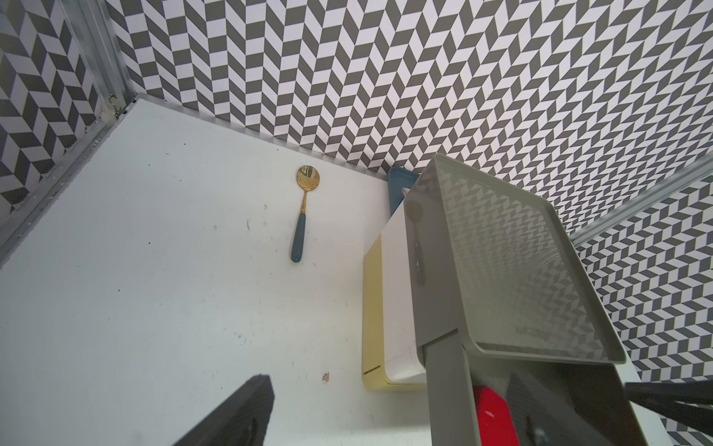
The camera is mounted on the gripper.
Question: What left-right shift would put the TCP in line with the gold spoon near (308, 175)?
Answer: left 128 millimetres

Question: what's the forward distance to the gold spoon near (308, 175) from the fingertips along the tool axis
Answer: ~395 millimetres

